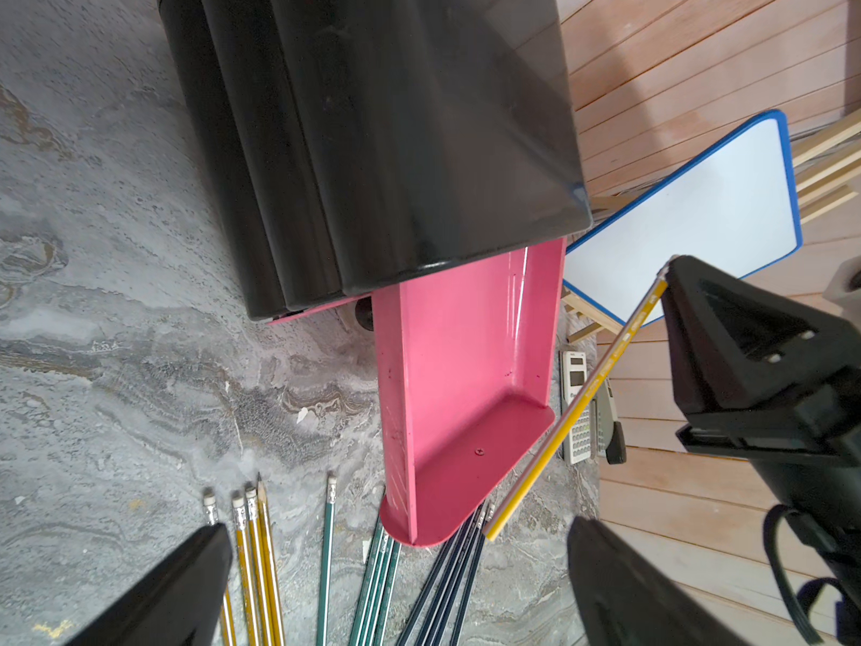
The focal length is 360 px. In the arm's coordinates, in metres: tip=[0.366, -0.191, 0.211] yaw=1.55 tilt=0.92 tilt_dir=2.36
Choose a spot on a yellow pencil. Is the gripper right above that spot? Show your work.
Yellow pencil: at (262, 494)
Going straight down, the gripper lands at: (200, 446)
Offset right in the picture ≈ 0.042 m
Offset up in the picture ≈ -0.035 m
Picture right, in the arm's axes = (cos(yaw), sin(yaw)) = (cos(1.55), sin(1.55)) = (0.021, 1.000)
Picture up, in the arm's axes = (-sin(yaw), cos(yaw)) = (-1.000, 0.021)
Move = offset right × picture right + offset up × picture up = 0.042 × (0.021, 1.000) + (-0.035) × (-1.000, 0.021) = (0.036, 0.041) m
Goal = tip + move = (0.366, -0.191) + (0.036, 0.041) = (0.402, -0.150) m
Distance to move = √(0.036² + 0.041²) = 0.055 m
Lined up (within 0.02 m)? 0.055 ≥ 0.02, so no
